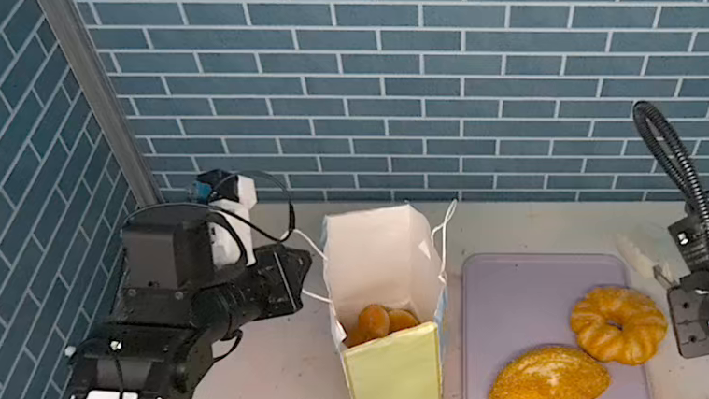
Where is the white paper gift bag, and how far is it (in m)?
(376, 256), 0.886 m
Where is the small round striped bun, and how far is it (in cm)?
(381, 320), 98.2 cm
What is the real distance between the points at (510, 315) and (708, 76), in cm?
48.9
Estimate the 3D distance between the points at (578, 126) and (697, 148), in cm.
21.8
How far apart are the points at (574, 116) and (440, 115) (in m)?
0.223
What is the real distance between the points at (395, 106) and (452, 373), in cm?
44.3
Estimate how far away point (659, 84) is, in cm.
109.0
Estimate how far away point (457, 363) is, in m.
1.033
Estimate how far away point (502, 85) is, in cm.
109.0
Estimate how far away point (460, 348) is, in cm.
103.8
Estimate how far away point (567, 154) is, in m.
1.200
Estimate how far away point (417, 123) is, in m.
1.149
